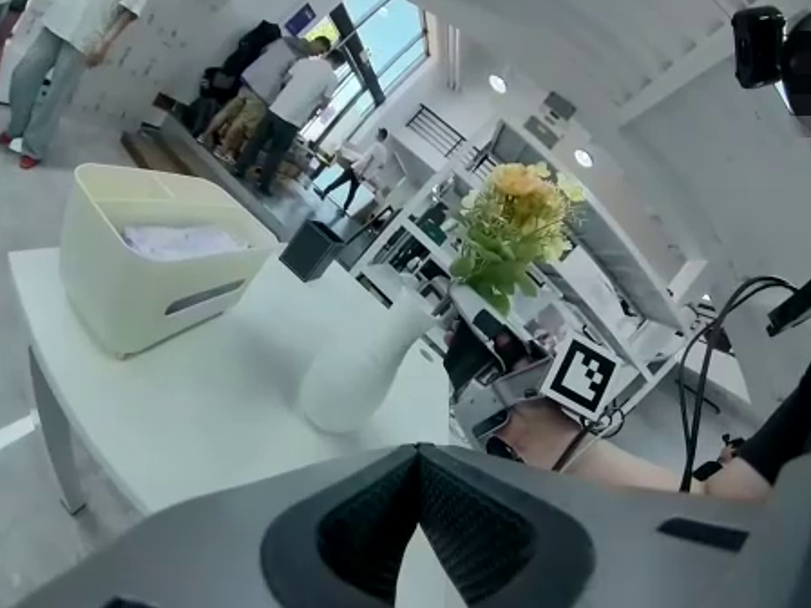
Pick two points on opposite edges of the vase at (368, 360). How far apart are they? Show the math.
Actual size ≈ 7.7 cm
Endpoints: (339, 340), (394, 379)
Size in pixels = √((394 - 339)² + (379 - 340)²) = 67 px
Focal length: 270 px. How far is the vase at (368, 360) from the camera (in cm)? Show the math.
Distance = focal length · actual size / size in pixels = 270 · 7.7 / 67 = 31.0 cm
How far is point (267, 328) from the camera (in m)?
0.390
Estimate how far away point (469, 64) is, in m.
5.211
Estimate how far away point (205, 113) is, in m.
1.994
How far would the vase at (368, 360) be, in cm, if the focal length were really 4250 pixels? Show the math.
Distance = focal length · actual size / size in pixels = 4250 · 7.7 / 67 = 488.4 cm
